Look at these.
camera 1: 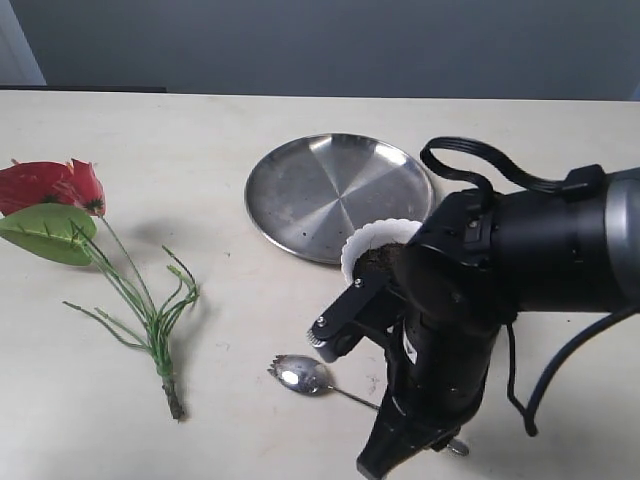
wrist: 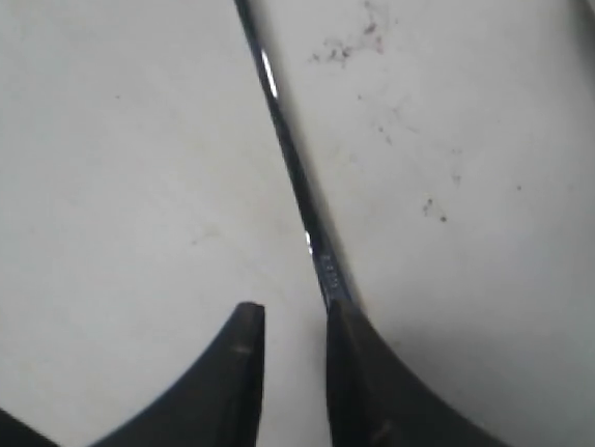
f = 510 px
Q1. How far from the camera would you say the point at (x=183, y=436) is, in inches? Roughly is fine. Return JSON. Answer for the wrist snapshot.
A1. {"answer_in": 3}

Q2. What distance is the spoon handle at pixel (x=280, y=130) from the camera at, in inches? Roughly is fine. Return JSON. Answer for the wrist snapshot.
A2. {"answer_in": 5}

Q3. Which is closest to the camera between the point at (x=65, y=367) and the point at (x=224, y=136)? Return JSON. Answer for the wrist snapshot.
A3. {"answer": "point at (x=224, y=136)"}

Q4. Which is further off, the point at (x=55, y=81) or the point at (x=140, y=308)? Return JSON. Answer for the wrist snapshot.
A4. {"answer": "point at (x=140, y=308)"}

